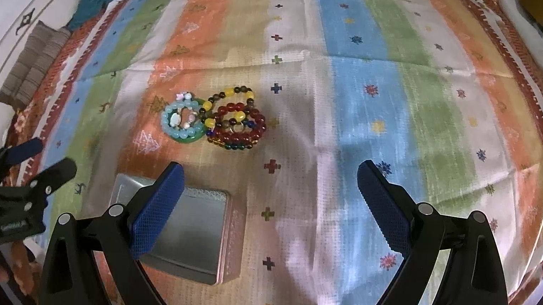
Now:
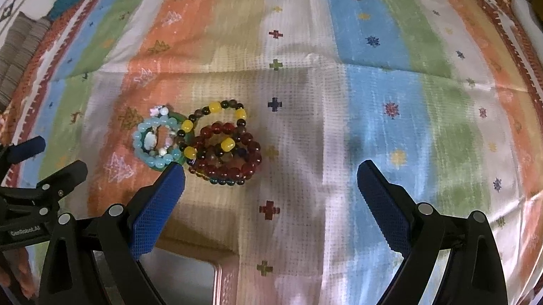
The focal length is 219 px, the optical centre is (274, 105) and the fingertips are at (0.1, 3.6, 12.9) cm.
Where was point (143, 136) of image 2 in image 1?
[169, 116]
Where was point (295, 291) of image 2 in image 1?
[294, 235]
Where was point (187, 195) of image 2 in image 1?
[205, 159]
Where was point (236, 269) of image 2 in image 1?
[244, 216]
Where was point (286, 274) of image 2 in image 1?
[285, 217]
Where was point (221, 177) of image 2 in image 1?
[234, 142]
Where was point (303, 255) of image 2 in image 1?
[299, 202]
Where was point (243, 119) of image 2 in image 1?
[252, 98]
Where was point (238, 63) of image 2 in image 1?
[246, 60]
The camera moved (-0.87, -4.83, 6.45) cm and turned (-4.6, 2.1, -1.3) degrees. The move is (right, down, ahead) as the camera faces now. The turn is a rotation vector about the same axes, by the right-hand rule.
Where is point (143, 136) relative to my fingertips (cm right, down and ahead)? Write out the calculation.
Match in image 1: (169, 116)
Lens distortion: too large to triangulate
Depth ≈ 22.9 cm
Right of the camera ≈ -15.8 cm
Down from the camera ≈ 3.7 cm
Offset = (right, down, depth) - fingertips = (-15.8, 3.7, 22.9) - (0.1, 3.6, 12.9) = (-15.9, 0.1, 10.0) cm
Between the fingers? no
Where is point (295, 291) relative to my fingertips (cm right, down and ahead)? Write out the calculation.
Match in image 1: (294, 235)
Lens distortion: too large to triangulate
Depth ≈ 14.2 cm
Right of the camera ≈ 1.9 cm
Down from the camera ≈ 16.7 cm
Offset = (right, down, depth) - fingertips = (1.9, 16.7, 14.2) - (0.1, 3.6, 12.9) = (1.8, 13.1, 1.3) cm
Between the fingers? no
